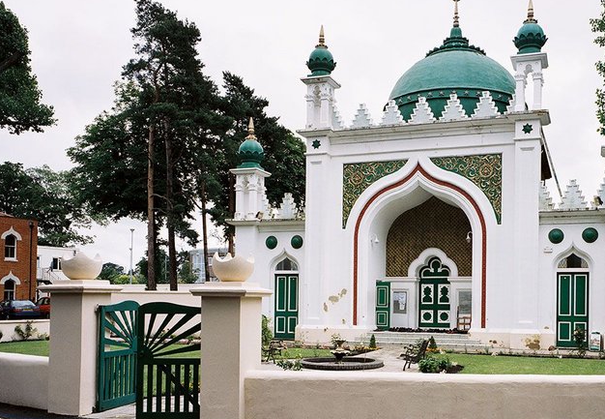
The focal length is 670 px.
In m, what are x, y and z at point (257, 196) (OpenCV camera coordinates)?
(-1.46, -0.41, 21.97)

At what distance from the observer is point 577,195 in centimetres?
1769

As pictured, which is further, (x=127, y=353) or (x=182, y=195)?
(x=182, y=195)

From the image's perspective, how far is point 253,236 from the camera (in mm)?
21574

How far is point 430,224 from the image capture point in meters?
21.1

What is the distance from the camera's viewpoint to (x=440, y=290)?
67.6 feet

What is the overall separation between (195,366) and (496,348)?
448 inches

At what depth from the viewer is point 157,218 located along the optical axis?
3264 centimetres

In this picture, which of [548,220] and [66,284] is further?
[548,220]

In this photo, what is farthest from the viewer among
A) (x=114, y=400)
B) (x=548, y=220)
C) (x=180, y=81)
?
(x=180, y=81)

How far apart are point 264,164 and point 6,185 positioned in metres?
30.9

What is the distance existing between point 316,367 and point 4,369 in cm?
538

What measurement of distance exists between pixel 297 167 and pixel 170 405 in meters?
28.9

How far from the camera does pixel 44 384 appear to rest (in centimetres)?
910

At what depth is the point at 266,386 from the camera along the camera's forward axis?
7.93 meters

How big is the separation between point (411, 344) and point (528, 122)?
6801 mm

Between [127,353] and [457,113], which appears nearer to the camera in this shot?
[127,353]

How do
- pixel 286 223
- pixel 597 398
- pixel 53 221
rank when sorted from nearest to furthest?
pixel 597 398 < pixel 286 223 < pixel 53 221

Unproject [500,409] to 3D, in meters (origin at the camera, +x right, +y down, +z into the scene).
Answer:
(2.28, 2.31, 7.60)

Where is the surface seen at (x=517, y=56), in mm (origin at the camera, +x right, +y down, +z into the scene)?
(5903, -4195, 18151)

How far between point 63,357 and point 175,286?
69.2 ft

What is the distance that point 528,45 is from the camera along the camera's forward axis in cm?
1825

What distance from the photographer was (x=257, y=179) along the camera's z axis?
2204cm
